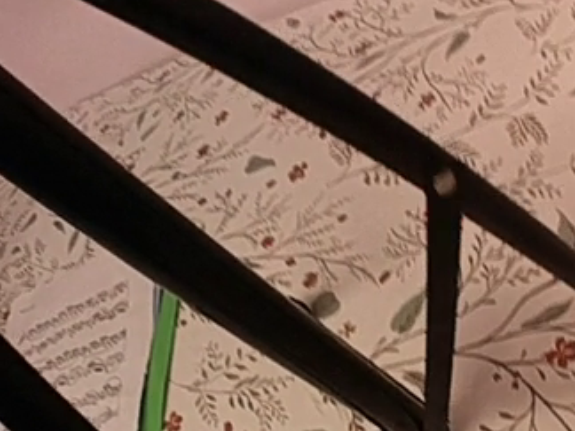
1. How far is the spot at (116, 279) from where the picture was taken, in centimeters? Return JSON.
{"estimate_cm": 48.7}
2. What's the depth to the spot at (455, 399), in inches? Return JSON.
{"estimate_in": 11.0}
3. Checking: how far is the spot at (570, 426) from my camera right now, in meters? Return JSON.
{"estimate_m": 0.238}
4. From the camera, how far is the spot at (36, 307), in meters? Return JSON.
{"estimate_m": 0.541}
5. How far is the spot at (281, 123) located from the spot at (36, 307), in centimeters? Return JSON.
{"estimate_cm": 28.9}
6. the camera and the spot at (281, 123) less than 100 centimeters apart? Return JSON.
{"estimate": true}
